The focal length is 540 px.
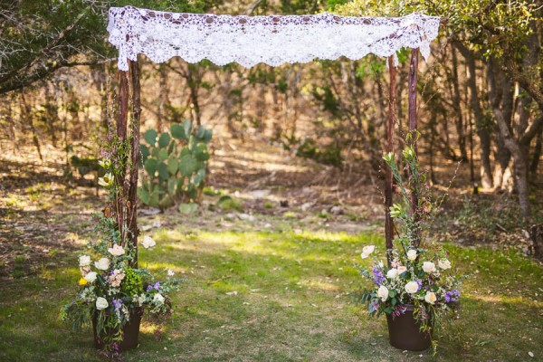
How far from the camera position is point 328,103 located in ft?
33.0

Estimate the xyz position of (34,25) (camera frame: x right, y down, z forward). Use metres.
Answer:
(-2.30, -1.51, 5.20)

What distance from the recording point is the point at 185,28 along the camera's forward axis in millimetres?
4047

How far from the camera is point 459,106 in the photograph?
10.2 m

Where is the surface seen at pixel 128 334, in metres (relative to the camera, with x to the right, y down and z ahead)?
(-1.06, 1.14, 3.98)

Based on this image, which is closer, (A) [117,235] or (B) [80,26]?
(A) [117,235]

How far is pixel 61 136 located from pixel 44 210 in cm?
280

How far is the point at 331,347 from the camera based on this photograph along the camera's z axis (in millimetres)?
4188

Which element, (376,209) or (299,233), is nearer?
(299,233)

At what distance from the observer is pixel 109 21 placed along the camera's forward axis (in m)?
3.99

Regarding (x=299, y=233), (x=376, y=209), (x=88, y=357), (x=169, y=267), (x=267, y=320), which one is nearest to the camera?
(x=88, y=357)

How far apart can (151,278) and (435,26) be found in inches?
115

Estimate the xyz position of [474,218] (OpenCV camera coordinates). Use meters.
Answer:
(2.98, 0.55, 7.86)

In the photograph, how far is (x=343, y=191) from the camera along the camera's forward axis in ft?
33.3

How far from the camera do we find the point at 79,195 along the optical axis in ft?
28.8

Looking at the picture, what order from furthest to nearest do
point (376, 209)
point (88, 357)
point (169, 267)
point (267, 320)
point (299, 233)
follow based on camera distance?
point (376, 209) → point (299, 233) → point (169, 267) → point (267, 320) → point (88, 357)

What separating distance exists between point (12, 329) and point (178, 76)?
8.06m

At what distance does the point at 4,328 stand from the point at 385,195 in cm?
324

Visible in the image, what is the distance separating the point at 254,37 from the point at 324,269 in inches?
120

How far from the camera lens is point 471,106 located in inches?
371

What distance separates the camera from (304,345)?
424 cm

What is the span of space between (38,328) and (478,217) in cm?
606

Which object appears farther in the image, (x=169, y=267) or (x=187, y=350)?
(x=169, y=267)
